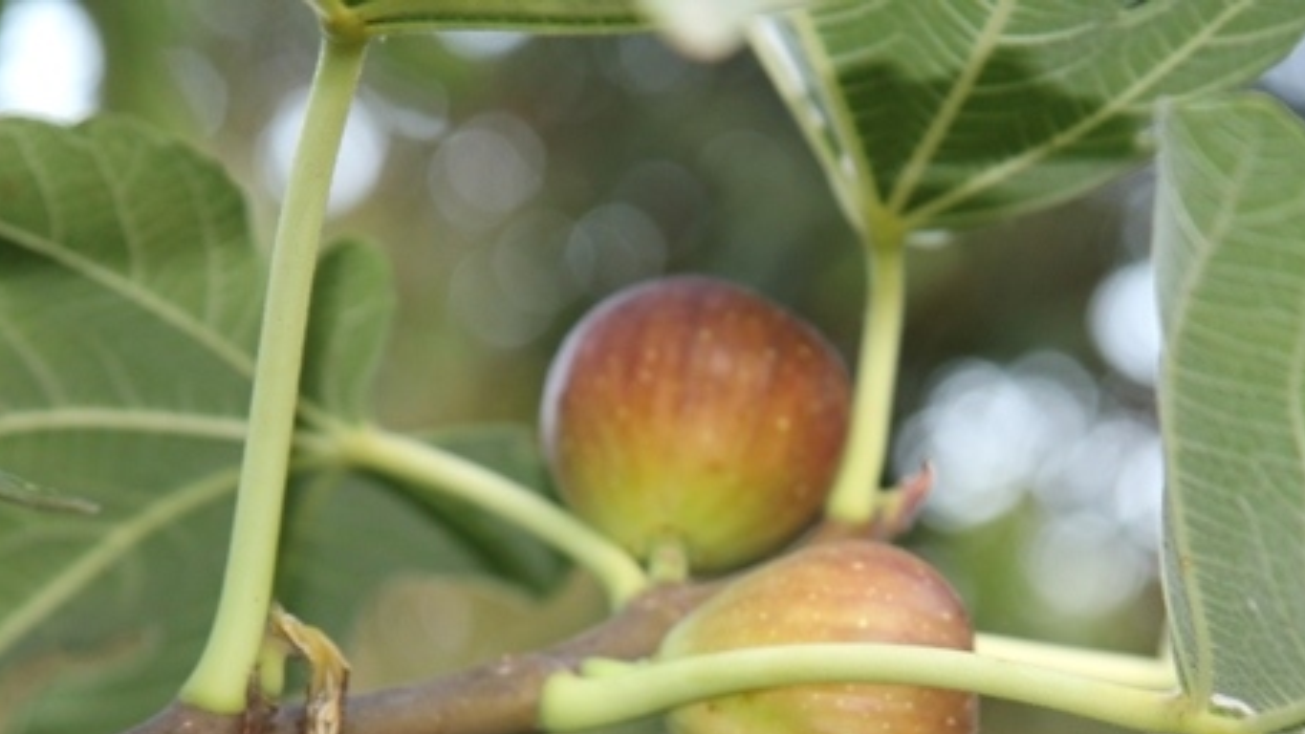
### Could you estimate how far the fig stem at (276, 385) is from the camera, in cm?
40.5 centimetres

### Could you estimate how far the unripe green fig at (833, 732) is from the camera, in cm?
42.1 centimetres

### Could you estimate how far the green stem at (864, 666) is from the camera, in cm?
40.3 centimetres

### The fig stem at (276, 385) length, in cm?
8.2 centimetres

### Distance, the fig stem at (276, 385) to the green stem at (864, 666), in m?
0.077 metres

